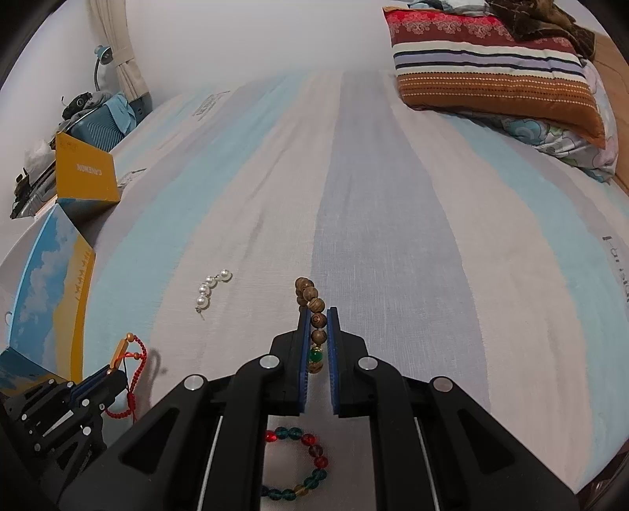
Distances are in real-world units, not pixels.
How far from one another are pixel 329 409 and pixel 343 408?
0.339 ft

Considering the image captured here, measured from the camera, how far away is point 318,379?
0.519 ft

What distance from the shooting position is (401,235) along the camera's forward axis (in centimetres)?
24.0

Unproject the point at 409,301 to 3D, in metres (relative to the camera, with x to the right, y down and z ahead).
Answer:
(0.073, 0.038, 0.192)

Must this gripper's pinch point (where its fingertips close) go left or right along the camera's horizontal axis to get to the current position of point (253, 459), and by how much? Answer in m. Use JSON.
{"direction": "left", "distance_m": 0.016}

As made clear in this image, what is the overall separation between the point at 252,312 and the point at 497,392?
0.707ft

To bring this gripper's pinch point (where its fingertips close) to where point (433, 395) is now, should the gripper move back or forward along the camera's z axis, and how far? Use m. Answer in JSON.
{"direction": "back", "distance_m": 0.073}

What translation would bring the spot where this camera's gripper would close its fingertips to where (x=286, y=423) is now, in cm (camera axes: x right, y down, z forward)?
(-2.6, 8.0, 0.9)

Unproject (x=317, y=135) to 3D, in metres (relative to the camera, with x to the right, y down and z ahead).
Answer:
(-0.008, -0.245, 0.450)

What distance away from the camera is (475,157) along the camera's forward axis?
36.5 cm

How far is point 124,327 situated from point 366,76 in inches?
41.27

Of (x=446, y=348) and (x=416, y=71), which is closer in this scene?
(x=446, y=348)

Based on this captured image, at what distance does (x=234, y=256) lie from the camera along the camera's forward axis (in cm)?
23.8

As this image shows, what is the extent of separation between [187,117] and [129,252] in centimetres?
73.9

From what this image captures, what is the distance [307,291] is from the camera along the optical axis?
129 mm

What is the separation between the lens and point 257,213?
0.282 m

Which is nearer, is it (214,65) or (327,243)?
(327,243)

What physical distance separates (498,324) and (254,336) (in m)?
0.210

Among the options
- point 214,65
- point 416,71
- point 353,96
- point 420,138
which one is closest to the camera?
point 420,138

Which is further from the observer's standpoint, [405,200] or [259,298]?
[405,200]

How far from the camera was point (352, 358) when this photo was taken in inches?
3.12

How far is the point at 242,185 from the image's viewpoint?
0.333m

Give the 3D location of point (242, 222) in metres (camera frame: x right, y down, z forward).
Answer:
(-0.093, -0.040, 0.274)

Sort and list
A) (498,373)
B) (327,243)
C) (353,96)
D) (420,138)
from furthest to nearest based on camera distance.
(353,96) > (420,138) > (327,243) > (498,373)

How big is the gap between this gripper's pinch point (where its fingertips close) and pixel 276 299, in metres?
0.083

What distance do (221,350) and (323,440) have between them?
0.106 m

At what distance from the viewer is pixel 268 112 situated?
1.951 feet
